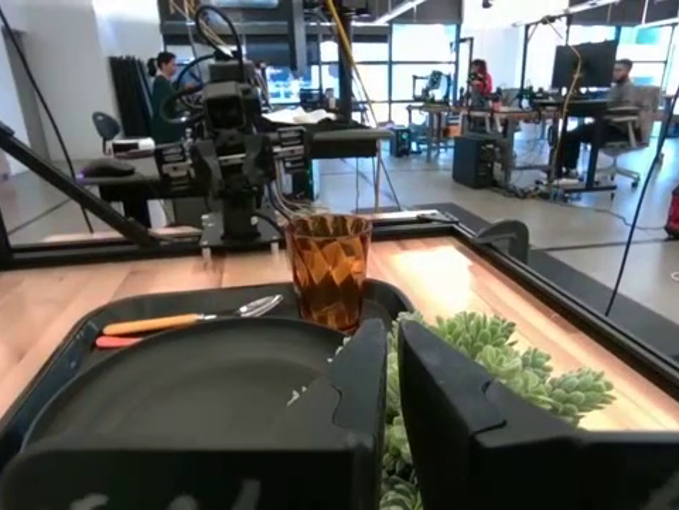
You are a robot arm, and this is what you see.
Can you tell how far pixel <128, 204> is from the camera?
Estimated at 1105 mm.
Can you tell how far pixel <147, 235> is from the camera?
Estimated at 724 mm.
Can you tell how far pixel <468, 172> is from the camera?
Estimated at 5524 mm.
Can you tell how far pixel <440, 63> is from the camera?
Estimated at 5529 mm.
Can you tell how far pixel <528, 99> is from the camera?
Estimated at 5125 mm.
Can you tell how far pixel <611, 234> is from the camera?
Estimated at 3707 mm.
